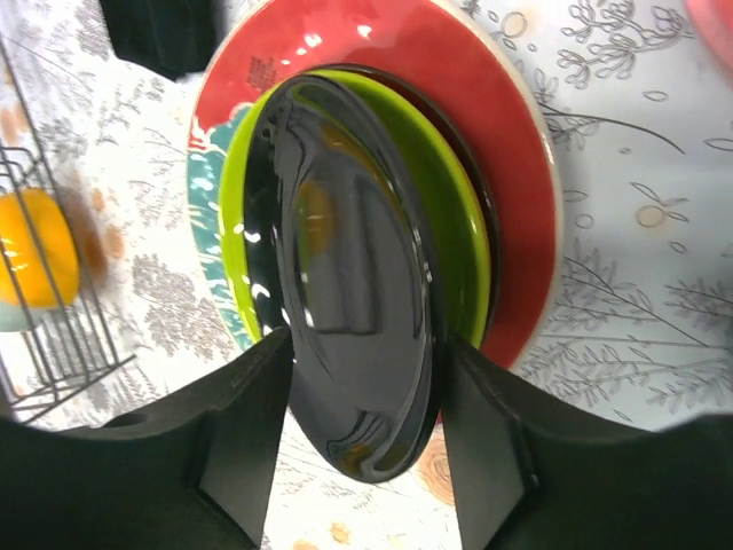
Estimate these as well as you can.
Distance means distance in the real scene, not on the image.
direct distance the spot at pixel 647,142–the spot at pixel 623,414	11 cm
the spot at pixel 235,446 vs the spot at pixel 647,142 farther	the spot at pixel 647,142
the spot at pixel 196,166 z distance from camera	26 cm
the spot at pixel 210,283 depth	28 cm
deeper of the spot at pixel 633,206 and the spot at pixel 254,175	the spot at pixel 254,175
the spot at pixel 623,414 distance from lens	18 cm
direct distance the spot at pixel 235,446–the spot at pixel 210,283	21 cm
the spot at pixel 196,166–the spot at pixel 633,206 distance	22 cm
